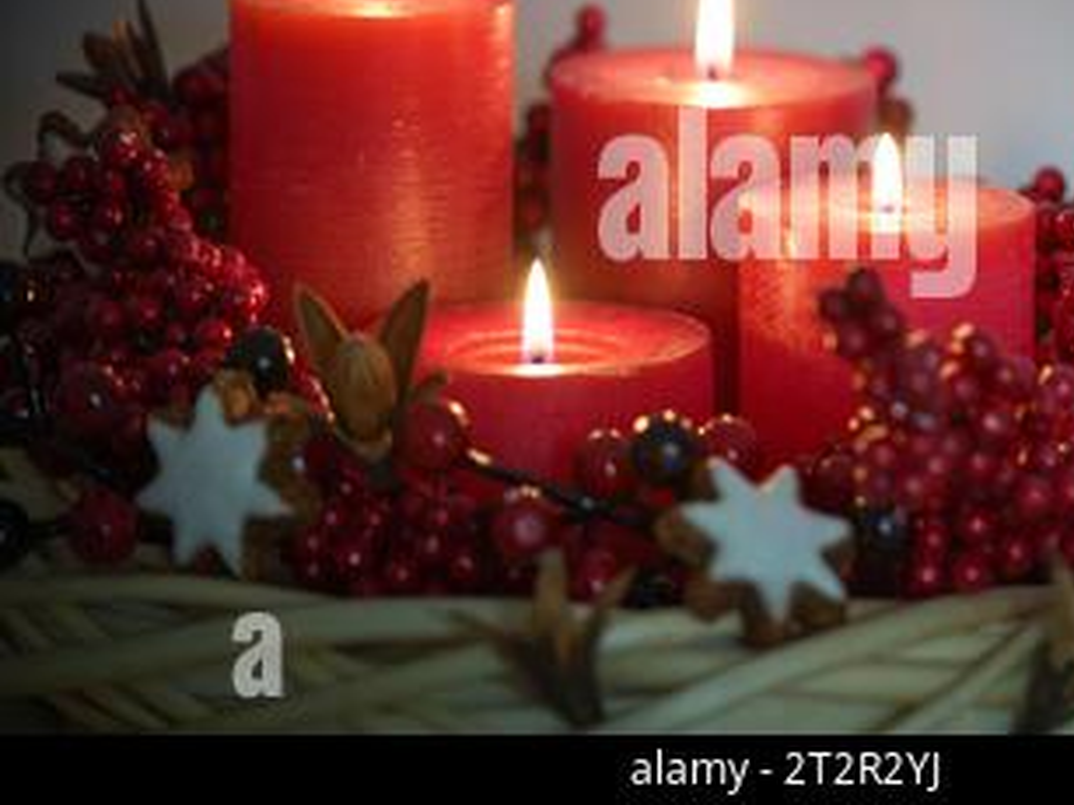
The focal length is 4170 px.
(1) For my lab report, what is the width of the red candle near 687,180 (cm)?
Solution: Best guess: 7.1 cm.
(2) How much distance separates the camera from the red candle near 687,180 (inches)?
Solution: Approximately 39.3 in.
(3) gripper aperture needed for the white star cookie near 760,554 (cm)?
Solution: I'd say 3.9 cm.
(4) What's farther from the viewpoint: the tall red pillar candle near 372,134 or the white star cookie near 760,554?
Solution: I think the tall red pillar candle.
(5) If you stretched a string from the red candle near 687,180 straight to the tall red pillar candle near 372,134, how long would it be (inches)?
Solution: 3.0 in
